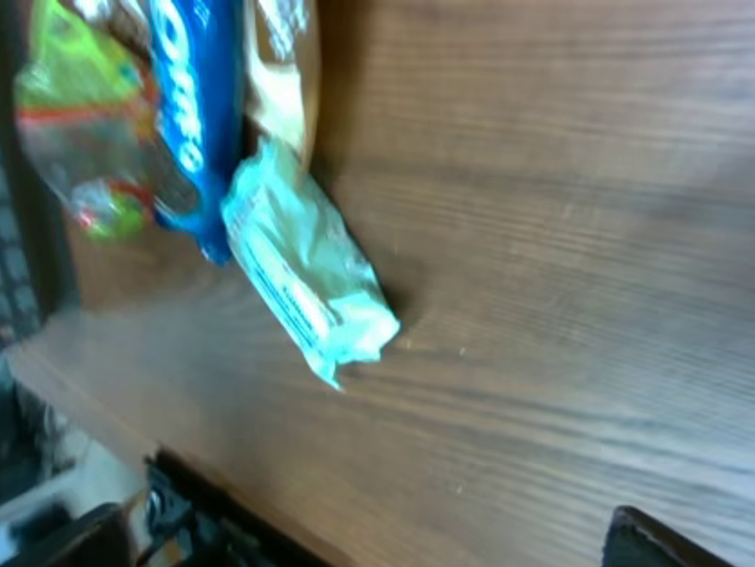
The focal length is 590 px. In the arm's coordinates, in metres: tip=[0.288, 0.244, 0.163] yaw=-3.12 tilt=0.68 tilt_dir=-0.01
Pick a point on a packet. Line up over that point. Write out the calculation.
Packet: pixel (306, 269)
Where the gripper would land: (659, 275)
Gap right in the image ≈ -0.152 m
Gap up in the image ≈ -0.021 m
Image right, in the arm's axes = (cos(yaw), sin(yaw)) = (cos(-3.12), sin(-3.12)) = (-1.000, -0.022)
Image up, in the arm's axes = (-sin(yaw), cos(yaw)) = (0.022, -1.000)
Move = gap right × image right + gap up × image up = -0.152 × (-1.000, -0.022) + (-0.021) × (0.022, -1.000) = (0.152, 0.024) m
New position = tip + move = (0.288, 0.244) + (0.152, 0.024) = (0.440, 0.268) m
Distance to move = √(0.152² + 0.024²) = 0.154 m
Already lined up (within 0.02 m)? 0.154 ≥ 0.02, so no
